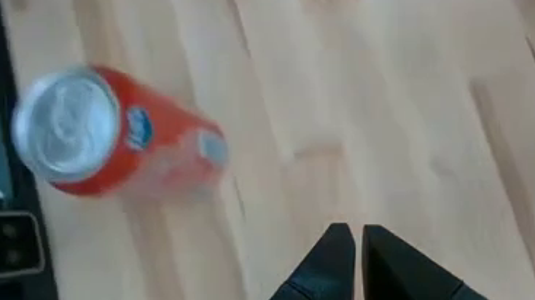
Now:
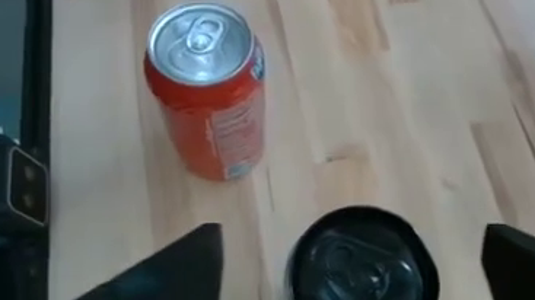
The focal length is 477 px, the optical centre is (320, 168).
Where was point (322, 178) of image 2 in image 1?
[293, 180]
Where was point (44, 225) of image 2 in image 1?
[42, 266]
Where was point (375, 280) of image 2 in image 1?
out of view
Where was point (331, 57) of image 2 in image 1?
[292, 23]
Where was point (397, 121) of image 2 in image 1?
[375, 94]
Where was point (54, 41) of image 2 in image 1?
[16, 68]
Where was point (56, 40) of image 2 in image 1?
[16, 66]
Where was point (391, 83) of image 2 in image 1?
[365, 44]
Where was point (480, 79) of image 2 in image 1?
[483, 12]
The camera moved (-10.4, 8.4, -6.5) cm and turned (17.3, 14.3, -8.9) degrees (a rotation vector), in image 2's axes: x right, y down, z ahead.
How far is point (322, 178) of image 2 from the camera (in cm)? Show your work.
Match in image 1: (293, 180)
Lens distortion: small
Without the rotation = (293, 180) rotated by (-17.3, -14.3, 8.9) degrees = (150, 319)
Parallax in x = 150 - 322 = -172 px
Pixels from centre = 150 - 320 = -170 px
Depth = (focal length * move right - pixels from centre * move ahead) / parallax = (477 * (-10.4) - (-170) * (-6.5)) / (-172) = (-4960.8 - 1105) / (-172) = -6065.8 / (-172) = 35.3 cm
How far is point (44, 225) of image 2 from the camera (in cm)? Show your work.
Match in image 1: (42, 266)
Lens distortion: small
Without the rotation = (42, 266) rotated by (-17.3, -14.3, 8.9) degrees = (-231, 401)
Parallax in x = -231 - 44 = -275 px
Pixels from centre = -231 - 320 = -551 px
Depth = (focal length * move right - pixels from centre * move ahead) / parallax = (477 * (-10.4) - (-551) * (-6.5)) / (-275) = (-4960.8 - 3581.5) / (-275) = -8542.3 / (-275) = 31.1 cm
